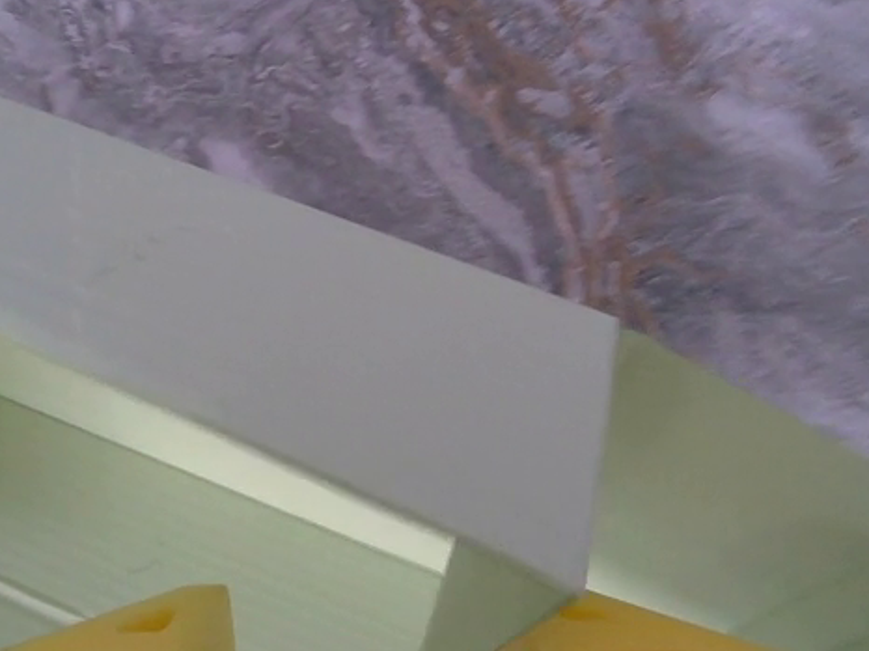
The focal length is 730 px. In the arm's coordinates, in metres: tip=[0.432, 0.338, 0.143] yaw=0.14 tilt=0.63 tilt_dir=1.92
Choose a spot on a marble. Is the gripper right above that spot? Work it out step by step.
Marble: at (659, 109)
Going straight down, the gripper lands at: (414, 541)
Gap right in the picture ≈ 0.074 m
Gap up in the picture ≈ 0.120 m
Picture right, in the arm's axes = (cos(yaw), sin(yaw)) = (cos(0.14), sin(0.14)) = (0.990, 0.140)
Picture up, in the arm's axes = (-sin(yaw), cos(yaw)) = (-0.140, 0.990)
Move = gap right × picture right + gap up × picture up = 0.074 × (0.990, 0.140) + 0.120 × (-0.140, 0.990) = (0.056, 0.129) m
New position = tip + move = (0.432, 0.338) + (0.056, 0.129) = (0.488, 0.467) m
Length of the move = √(0.056² + 0.129²) = 0.141 m
Lined up (within 0.02 m)? 0.141 ≥ 0.02, so no
